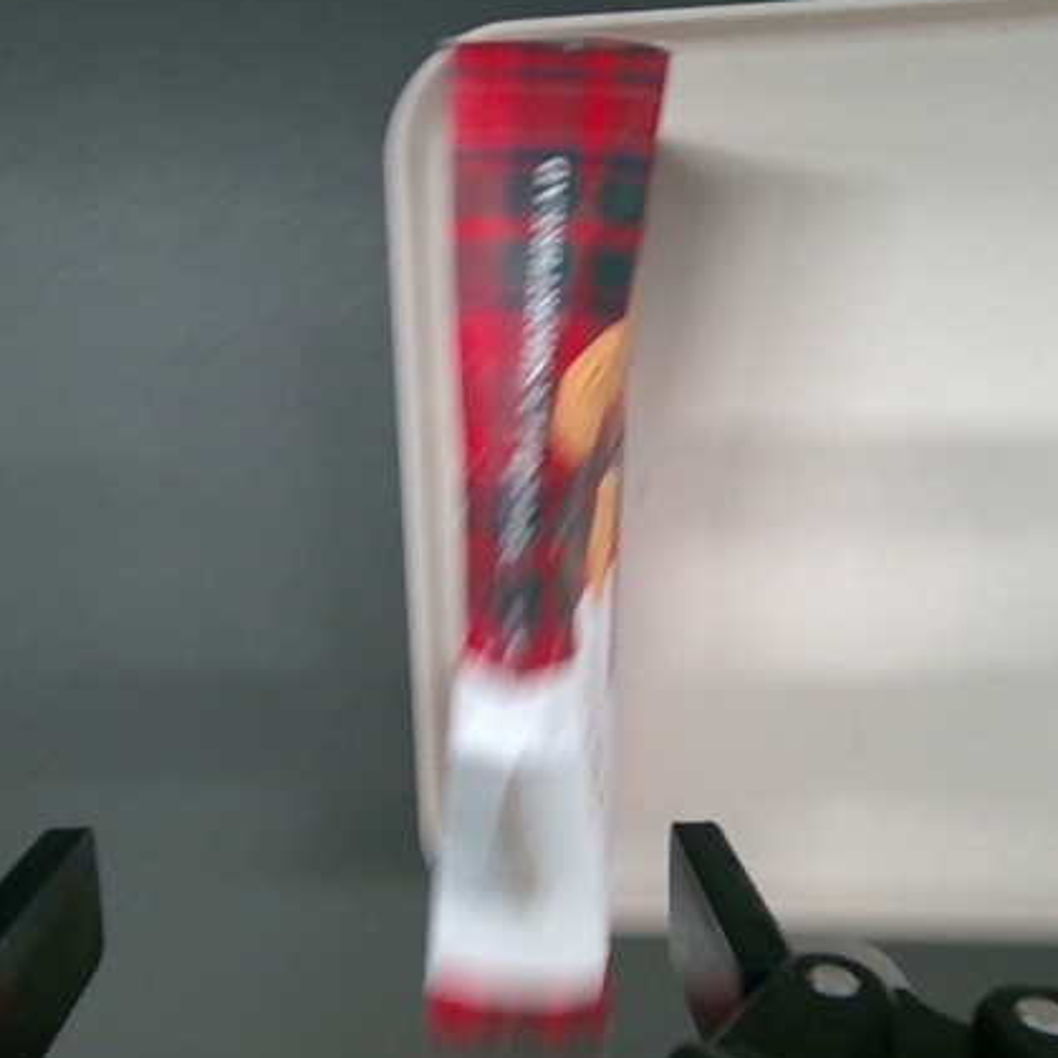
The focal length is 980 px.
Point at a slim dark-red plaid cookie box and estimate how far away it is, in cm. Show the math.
Position in the image: (541, 536)
Opposite edges: (505, 1034), (558, 43)
Apparent size = √((558 - 505)² + (1034 - 43)²) = 992 px
True size ≈ 20.2 cm
Depth = focal length · true size / apparent size = 980 · 20.2 / 992 = 20.0 cm
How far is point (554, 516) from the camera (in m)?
0.191
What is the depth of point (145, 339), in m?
0.302
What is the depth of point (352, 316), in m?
0.294
